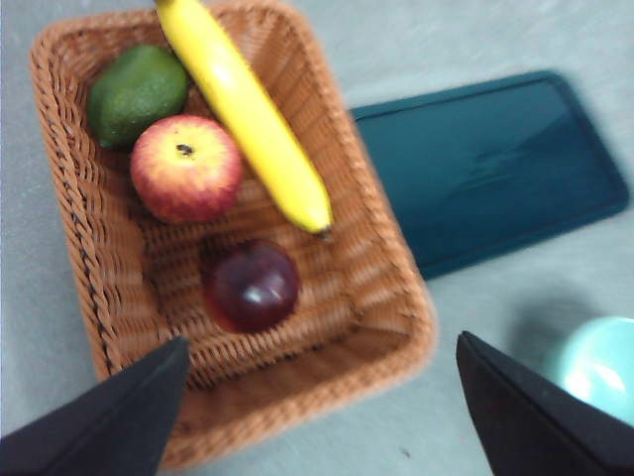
Q: In the real world, how wide is the red-yellow apple in mm?
A: 68 mm
Q: Depth of the red-yellow apple from the viewer in mm?
A: 270 mm
Q: closer to camera: the yellow banana or the plum?
A: The plum
Q: Looking at this photo, what's the depth of the green avocado in mm?
A: 293 mm
Q: I'm wondering how far the green avocado near (135, 91) is from the yellow banana near (249, 110). [mm]
A: 73 mm
